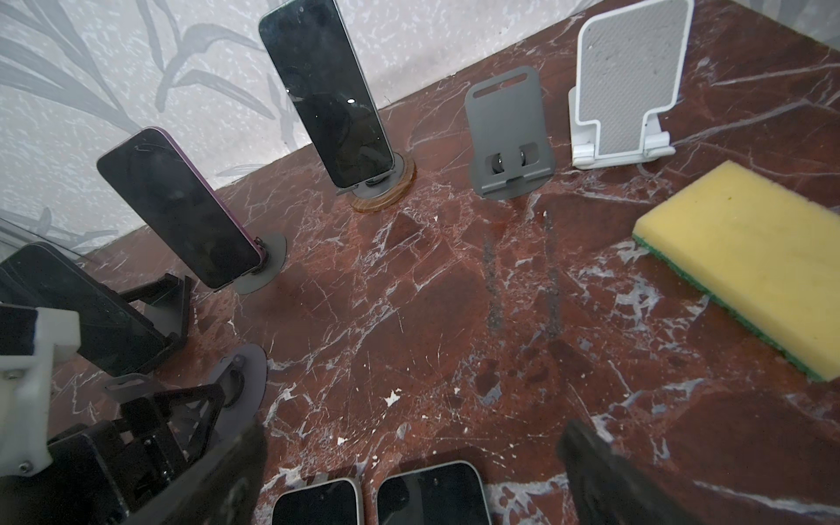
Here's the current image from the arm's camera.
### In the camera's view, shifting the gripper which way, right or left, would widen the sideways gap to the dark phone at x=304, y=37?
right

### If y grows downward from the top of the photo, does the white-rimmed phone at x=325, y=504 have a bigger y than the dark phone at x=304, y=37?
yes

